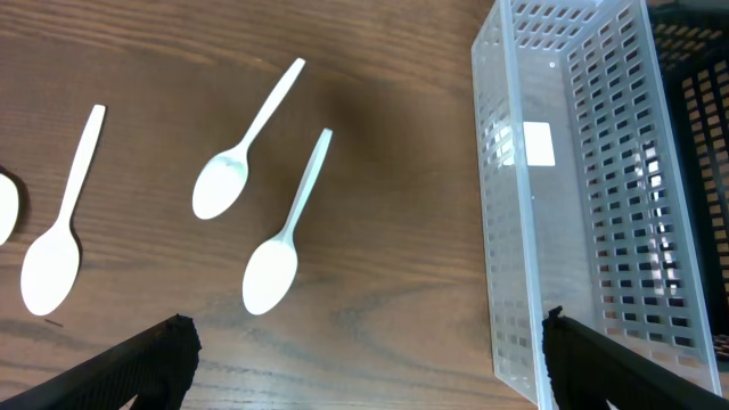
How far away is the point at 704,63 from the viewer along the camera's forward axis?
1.166ft

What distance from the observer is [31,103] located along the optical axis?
30.0 centimetres

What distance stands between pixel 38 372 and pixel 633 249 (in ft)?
1.526

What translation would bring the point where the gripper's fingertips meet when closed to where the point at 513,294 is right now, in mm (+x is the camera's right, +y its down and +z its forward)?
(111, 33, 183)

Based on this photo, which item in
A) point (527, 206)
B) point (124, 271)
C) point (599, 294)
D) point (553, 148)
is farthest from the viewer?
point (553, 148)

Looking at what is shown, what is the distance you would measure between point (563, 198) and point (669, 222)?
0.303 feet

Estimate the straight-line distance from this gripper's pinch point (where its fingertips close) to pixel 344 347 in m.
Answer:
0.219

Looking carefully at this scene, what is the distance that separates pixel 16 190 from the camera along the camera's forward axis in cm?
28.0

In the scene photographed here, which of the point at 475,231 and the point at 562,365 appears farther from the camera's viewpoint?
the point at 475,231

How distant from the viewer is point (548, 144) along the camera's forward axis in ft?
1.200

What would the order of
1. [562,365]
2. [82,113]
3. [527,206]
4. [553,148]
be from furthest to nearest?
1. [553,148]
2. [82,113]
3. [527,206]
4. [562,365]

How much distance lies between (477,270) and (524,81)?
0.659 feet

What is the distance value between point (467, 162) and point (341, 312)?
0.589ft

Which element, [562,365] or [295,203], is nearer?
[562,365]

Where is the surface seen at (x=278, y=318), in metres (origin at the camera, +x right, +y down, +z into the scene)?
(-0.071, 0.090, 0.295)

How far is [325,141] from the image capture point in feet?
1.088

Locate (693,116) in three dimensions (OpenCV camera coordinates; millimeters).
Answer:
(324, -89, 365)

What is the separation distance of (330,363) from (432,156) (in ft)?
0.658

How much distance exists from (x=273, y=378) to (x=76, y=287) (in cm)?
16.4

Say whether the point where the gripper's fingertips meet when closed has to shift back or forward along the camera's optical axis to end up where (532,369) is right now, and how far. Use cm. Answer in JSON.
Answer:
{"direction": "forward", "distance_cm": 15.2}

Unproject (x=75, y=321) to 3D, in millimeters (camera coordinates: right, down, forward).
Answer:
(-217, 86, 272)

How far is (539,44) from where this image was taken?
1.244 ft

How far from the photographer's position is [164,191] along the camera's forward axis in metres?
0.301

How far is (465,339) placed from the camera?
12.36 inches

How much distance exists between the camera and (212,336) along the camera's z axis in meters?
0.284

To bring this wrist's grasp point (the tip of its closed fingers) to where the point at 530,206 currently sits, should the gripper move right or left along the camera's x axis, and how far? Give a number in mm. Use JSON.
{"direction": "right", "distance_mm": 114}

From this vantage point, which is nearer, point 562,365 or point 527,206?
point 562,365
